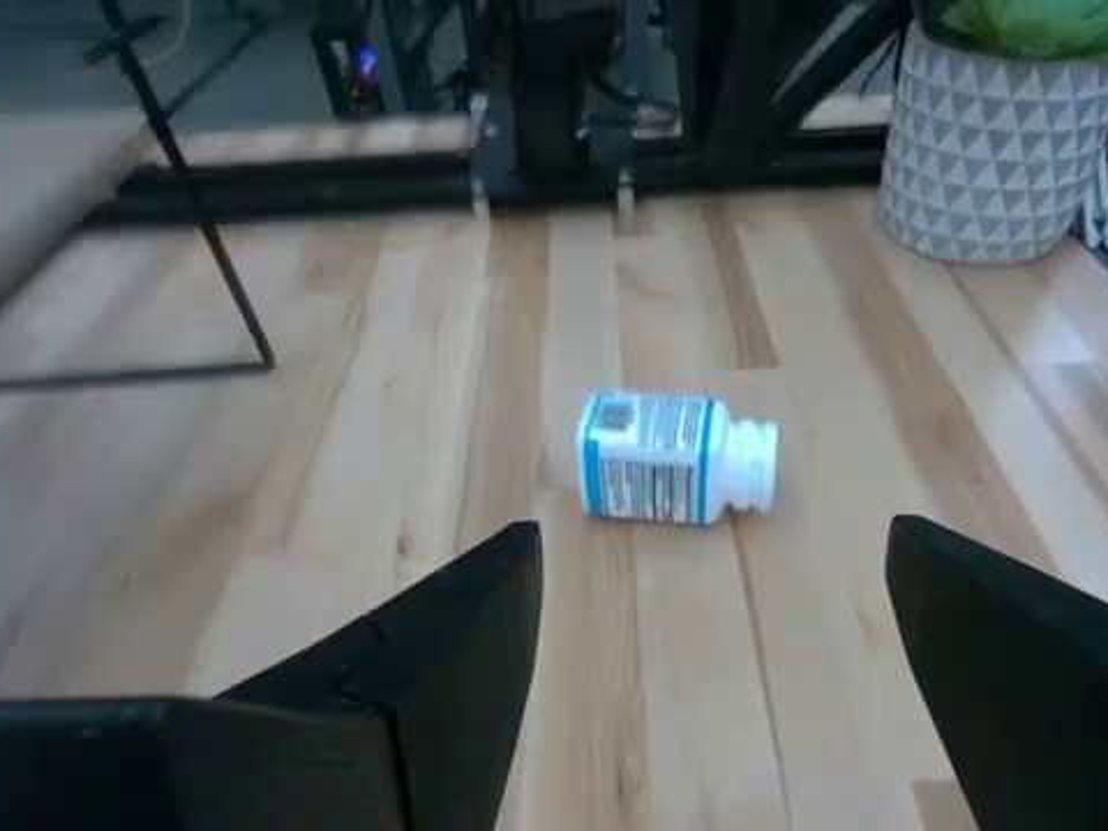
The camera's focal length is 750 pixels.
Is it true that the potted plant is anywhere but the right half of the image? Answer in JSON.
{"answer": "no"}
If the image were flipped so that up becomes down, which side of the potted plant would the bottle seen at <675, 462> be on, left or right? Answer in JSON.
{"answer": "left"}
